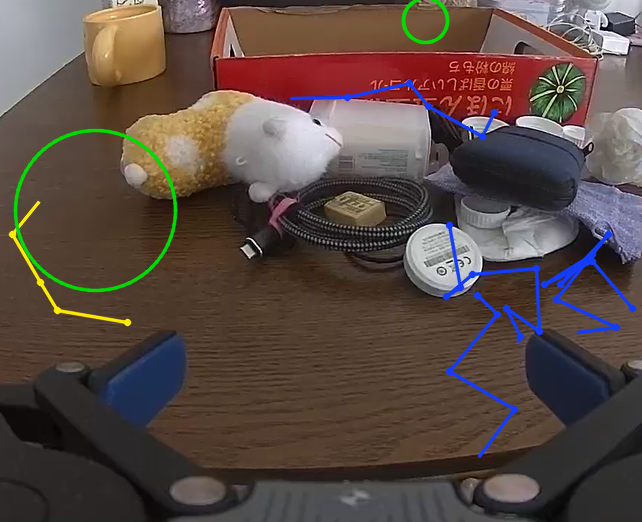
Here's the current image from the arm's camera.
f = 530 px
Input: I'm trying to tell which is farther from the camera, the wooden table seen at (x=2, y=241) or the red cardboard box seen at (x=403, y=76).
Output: red cardboard box
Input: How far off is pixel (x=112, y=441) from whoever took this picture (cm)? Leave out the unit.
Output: 7.3
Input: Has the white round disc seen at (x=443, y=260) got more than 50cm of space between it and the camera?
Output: No
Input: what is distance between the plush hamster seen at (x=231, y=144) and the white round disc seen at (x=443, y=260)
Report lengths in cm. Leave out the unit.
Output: 13.8
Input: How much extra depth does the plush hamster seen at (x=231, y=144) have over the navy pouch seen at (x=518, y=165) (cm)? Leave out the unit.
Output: 4.4
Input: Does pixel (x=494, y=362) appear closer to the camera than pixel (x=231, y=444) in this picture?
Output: No
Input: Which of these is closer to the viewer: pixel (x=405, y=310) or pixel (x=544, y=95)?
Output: pixel (x=405, y=310)
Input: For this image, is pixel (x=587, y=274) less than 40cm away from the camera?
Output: Yes
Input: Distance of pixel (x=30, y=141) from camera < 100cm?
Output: Yes
